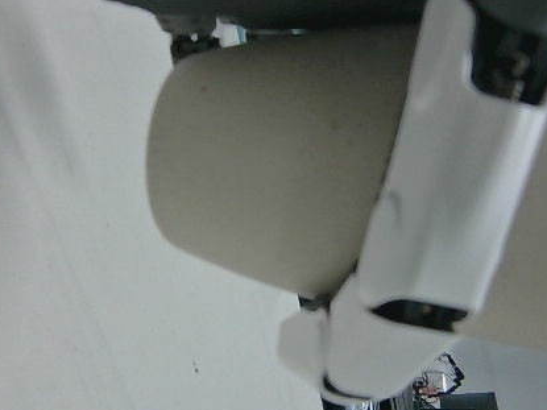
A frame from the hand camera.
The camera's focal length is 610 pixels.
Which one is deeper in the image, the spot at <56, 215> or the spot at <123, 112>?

The spot at <123, 112>.

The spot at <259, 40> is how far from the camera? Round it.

Around 15 centimeters.

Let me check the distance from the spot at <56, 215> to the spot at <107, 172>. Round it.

Around 6 centimeters.

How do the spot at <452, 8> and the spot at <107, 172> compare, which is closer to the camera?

The spot at <452, 8>.

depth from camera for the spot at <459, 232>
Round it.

Around 10 centimeters.

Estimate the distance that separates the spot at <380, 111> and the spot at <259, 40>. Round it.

Around 4 centimeters.

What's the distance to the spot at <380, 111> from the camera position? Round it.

Around 12 centimeters.

